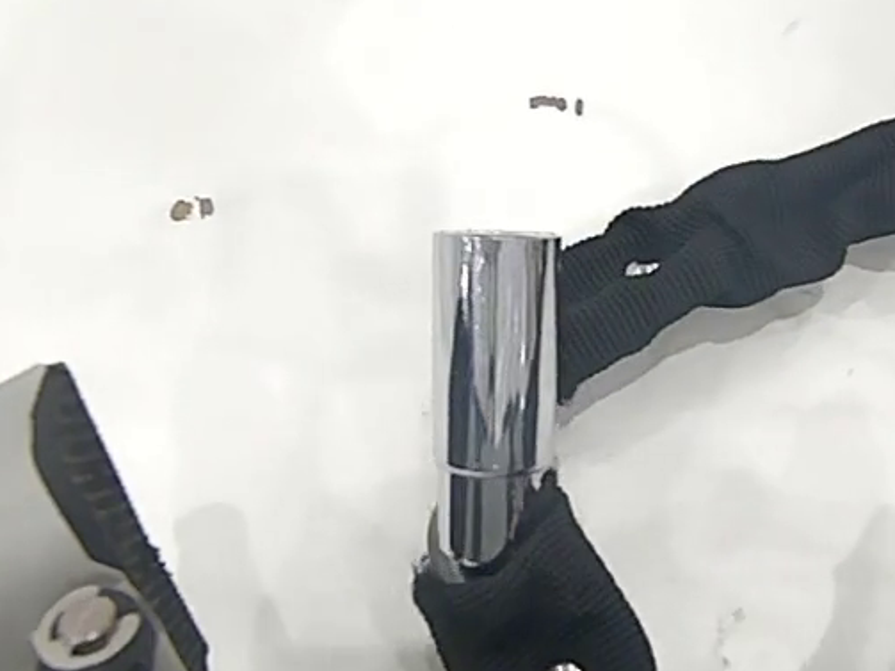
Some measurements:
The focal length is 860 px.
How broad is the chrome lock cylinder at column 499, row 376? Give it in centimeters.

1.8 cm

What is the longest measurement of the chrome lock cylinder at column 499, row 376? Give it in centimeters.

4.7 cm

